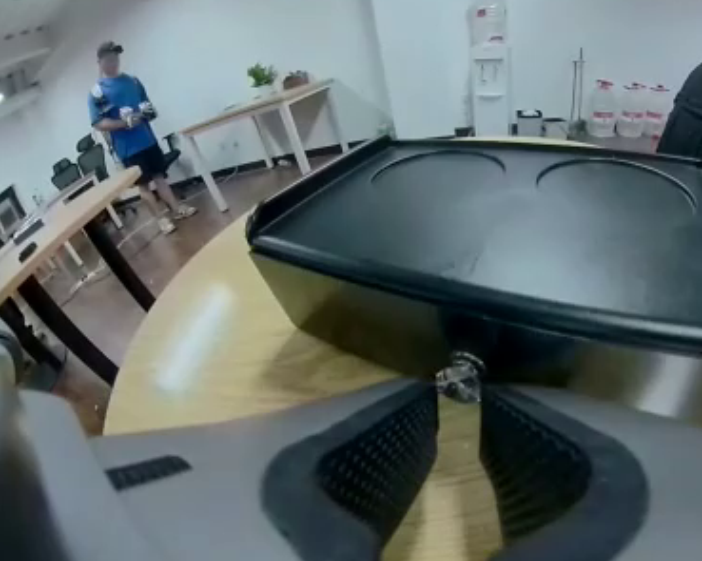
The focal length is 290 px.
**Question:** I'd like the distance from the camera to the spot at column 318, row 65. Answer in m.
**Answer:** 2.275 m

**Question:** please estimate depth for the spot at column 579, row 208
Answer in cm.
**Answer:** 9.1 cm

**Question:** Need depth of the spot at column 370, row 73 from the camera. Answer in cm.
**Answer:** 219.7 cm

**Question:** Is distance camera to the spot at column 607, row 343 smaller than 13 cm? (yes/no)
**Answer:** yes

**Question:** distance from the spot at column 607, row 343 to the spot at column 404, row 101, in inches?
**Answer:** 102.5 in

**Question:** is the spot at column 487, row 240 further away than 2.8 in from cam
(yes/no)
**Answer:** yes

